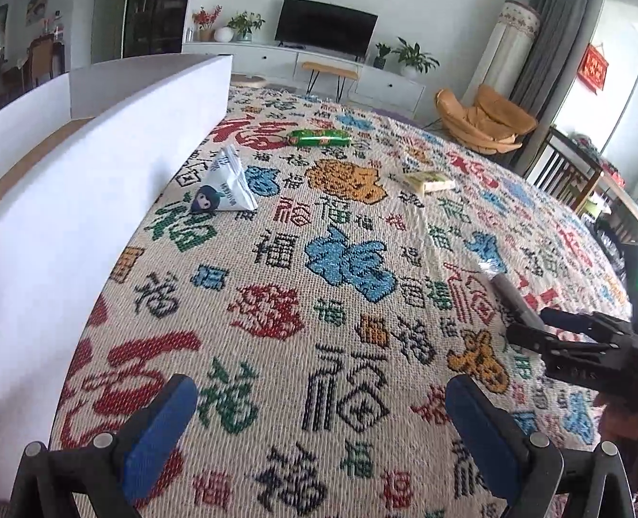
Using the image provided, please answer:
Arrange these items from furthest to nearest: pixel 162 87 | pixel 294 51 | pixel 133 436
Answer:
pixel 294 51, pixel 162 87, pixel 133 436

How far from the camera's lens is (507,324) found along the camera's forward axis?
225 millimetres

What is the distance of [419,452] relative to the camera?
0.447 feet

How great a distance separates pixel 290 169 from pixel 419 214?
0.149m

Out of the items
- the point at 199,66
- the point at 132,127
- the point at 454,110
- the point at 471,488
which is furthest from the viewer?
the point at 454,110

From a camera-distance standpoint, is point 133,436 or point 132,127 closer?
point 133,436

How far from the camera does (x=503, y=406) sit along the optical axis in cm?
16.5

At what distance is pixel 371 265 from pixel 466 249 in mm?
127

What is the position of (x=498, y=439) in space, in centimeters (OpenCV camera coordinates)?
(5.1, 4.9, 5.9)

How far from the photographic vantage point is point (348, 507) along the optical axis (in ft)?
0.357

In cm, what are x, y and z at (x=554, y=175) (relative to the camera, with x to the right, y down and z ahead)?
(180.9, -71.2, 167.3)

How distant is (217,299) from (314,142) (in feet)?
0.855

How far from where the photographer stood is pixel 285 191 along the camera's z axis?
0.283m

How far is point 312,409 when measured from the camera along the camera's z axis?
5.74 inches

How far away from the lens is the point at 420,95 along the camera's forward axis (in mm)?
2372

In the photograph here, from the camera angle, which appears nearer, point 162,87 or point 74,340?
point 74,340

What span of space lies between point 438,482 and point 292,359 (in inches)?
4.63

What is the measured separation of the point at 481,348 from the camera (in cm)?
20.0

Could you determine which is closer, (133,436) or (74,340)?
(133,436)

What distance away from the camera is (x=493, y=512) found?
107mm

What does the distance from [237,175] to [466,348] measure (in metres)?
0.220

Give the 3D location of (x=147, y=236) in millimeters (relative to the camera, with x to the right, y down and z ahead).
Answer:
(-135, -21, 204)

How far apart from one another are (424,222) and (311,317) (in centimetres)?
17.8
